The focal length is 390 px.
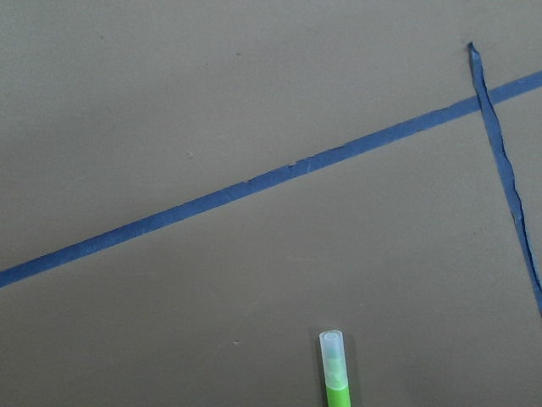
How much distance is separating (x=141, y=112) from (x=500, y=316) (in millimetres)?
284

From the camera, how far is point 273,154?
261 mm

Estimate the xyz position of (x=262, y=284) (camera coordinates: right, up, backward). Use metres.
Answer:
(-0.006, -0.054, -0.270)

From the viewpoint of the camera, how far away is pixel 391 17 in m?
0.255

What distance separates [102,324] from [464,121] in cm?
28.1

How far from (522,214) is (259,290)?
0.189m

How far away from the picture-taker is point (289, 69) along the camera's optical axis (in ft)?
0.839

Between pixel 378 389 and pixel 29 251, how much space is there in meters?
0.258

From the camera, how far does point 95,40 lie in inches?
9.80

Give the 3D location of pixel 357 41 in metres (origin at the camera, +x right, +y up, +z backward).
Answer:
(0.056, 0.106, -0.256)

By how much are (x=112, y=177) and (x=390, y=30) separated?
20.6cm

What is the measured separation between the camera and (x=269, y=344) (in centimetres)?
27.4

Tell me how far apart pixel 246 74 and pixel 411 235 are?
15.4 cm

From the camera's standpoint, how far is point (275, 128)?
0.259 meters

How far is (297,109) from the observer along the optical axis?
259 millimetres

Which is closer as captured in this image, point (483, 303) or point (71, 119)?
point (71, 119)

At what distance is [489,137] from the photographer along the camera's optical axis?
0.871ft

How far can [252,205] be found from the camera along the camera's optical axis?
0.264 metres

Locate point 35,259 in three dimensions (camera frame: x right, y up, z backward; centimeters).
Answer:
(-15.8, -3.5, -26.2)

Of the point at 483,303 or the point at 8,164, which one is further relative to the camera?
the point at 483,303

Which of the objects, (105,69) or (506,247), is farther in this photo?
(506,247)
